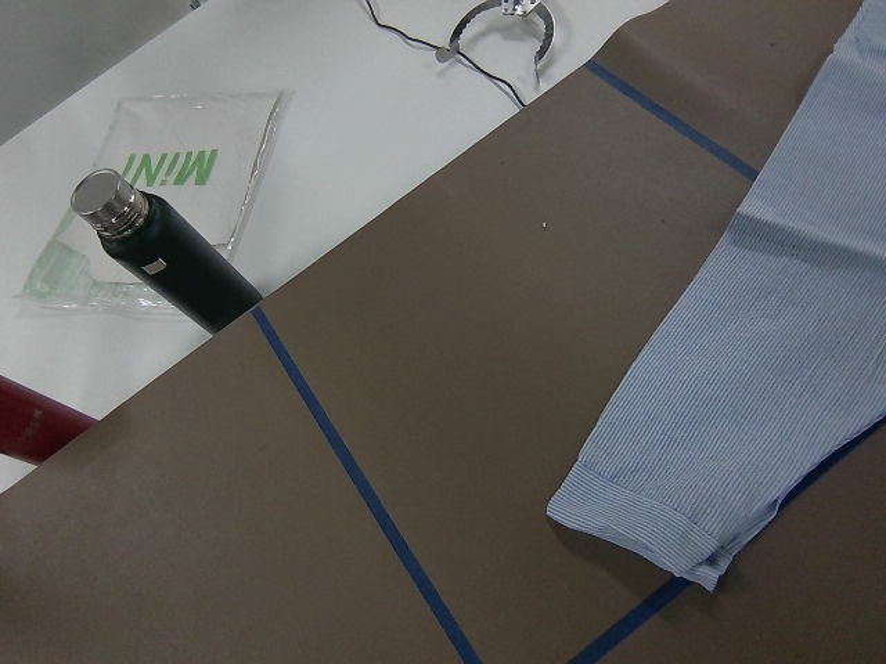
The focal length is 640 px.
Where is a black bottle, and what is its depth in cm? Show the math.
Pixel: (146, 235)
Edges: (137, 276), (187, 223)
Size in pixels = √((187 - 137)² + (276 - 223)²) = 73 px
Physical size ≈ 6.7 cm
Depth = focal length × physical size / size in pixels = 640 × 6.7 / 73 = 58.7 cm
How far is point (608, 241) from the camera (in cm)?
53.6
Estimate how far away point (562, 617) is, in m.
0.419
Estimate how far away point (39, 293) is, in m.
0.844
